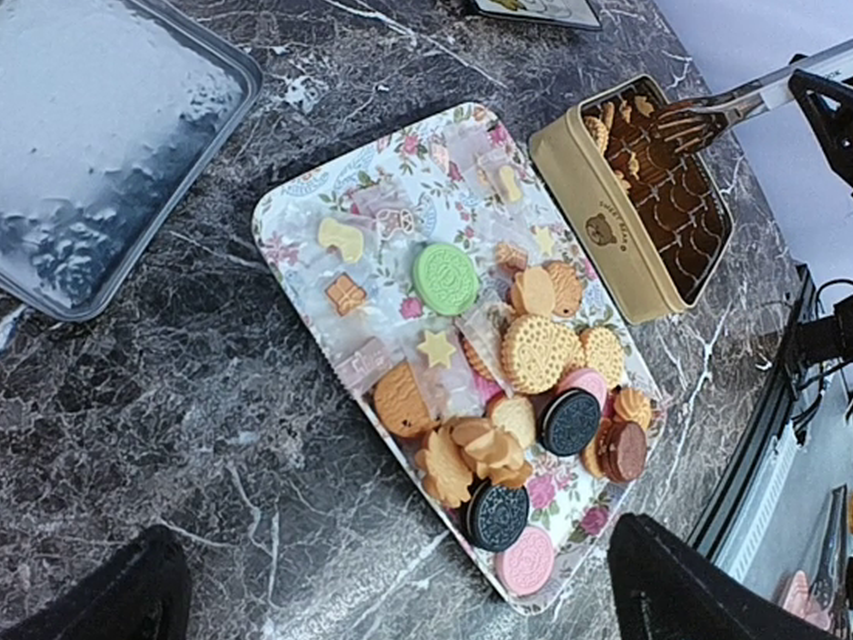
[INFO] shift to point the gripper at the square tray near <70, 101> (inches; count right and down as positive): (-6.8, -2.9)
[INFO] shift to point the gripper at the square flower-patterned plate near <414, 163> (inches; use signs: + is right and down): (+0.5, -0.6)
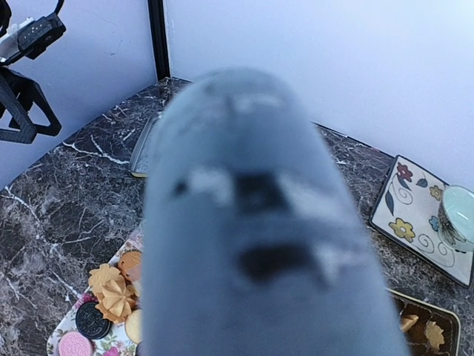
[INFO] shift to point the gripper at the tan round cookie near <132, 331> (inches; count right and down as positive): (-4.2, +6.4)
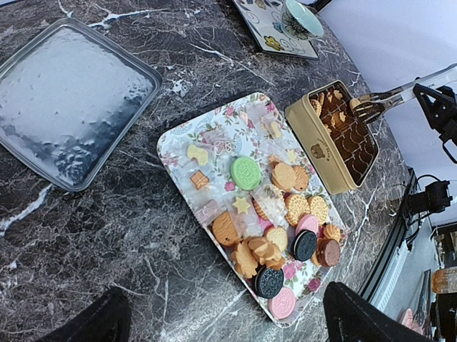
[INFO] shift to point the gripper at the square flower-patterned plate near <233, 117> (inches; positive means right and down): (+0.5, -0.7)
